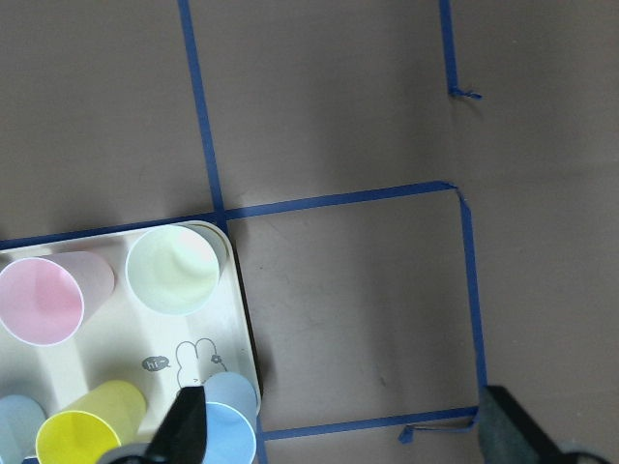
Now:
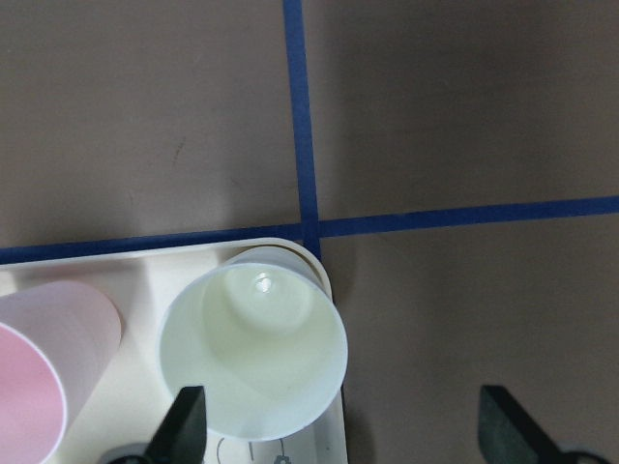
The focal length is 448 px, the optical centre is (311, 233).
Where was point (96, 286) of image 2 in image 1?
[98, 254]
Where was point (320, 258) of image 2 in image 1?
[226, 232]
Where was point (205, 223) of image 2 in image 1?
[159, 215]
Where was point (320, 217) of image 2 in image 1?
[225, 208]
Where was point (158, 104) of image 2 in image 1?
[129, 149]
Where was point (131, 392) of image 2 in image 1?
[121, 319]
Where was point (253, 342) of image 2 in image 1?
[191, 284]
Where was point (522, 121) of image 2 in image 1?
[336, 147]
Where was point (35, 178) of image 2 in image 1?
[62, 193]
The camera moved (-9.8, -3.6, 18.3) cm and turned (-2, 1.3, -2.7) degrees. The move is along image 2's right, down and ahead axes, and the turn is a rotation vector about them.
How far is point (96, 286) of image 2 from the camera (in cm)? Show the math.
In image 1: (98, 254)
Lens distortion: small
With the camera's turn undone = (98, 254) rotated by (2, -1.3, 2.7) degrees = (85, 228)
Disparity in y = 228 - 286 = -58 px
Pixels from centre = 228 - 233 = -5 px
Depth = (focal length * move down - pixels from centre * move ahead) / disparity = (448 * (-3.6) - (-5) * 18.3) / (-58) = (-1612.8 - (-91.5)) / (-58) = -1521.3 / (-58) = 26.2 cm
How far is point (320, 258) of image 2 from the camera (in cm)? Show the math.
In image 1: (226, 232)
Lens distortion: small
With the camera's turn undone = (226, 232) rotated by (2, -1.3, 2.7) degrees = (216, 212)
Disparity in x = 216 - 320 = -104 px
Pixels from centre = 216 - 311 = -95 px
Depth = (focal length * move right - pixels from centre * move ahead) / disparity = (448 * (-9.8) - (-95) * 18.3) / (-104) = (-4390.4 - (-1738.5)) / (-104) = -2651.9 / (-104) = 25.5 cm
